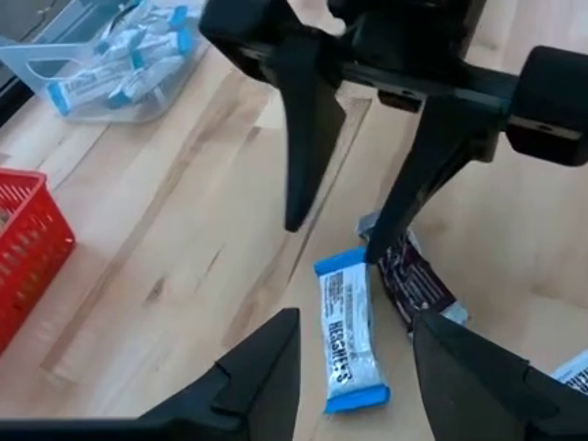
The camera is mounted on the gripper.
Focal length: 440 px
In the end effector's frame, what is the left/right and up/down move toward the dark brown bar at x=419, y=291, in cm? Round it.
4 cm right; 4 cm down

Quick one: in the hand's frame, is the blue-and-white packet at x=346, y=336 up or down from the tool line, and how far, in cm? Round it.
6 cm down

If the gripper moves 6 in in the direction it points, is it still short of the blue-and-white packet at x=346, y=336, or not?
no

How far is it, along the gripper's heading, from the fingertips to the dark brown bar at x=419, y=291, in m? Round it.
0.11 m

